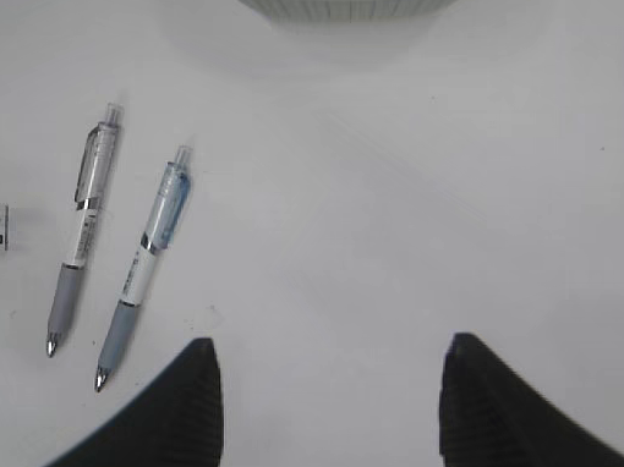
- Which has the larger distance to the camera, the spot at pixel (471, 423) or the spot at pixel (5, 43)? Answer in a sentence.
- As for the spot at pixel (471, 423) and the spot at pixel (5, 43), the farther away is the spot at pixel (5, 43).
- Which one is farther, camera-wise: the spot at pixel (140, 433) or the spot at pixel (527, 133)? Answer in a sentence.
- Between the spot at pixel (140, 433) and the spot at pixel (527, 133), the one lying at greater depth is the spot at pixel (527, 133).
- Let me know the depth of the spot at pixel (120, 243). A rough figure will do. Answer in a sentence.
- The scene depth at the spot at pixel (120, 243) is 0.36 meters.
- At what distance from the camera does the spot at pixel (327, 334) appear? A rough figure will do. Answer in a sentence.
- In camera coordinates, the spot at pixel (327, 334) has a depth of 0.35 meters.
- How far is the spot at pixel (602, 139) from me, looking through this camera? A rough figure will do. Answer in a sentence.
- In camera coordinates, the spot at pixel (602, 139) has a depth of 0.34 meters.
